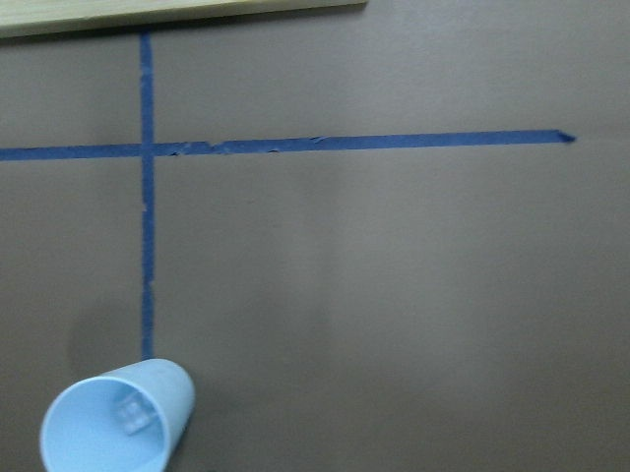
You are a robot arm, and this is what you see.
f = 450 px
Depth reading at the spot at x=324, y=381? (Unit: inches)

13.5

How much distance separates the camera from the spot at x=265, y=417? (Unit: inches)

13.6

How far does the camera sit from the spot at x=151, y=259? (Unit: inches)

13.8

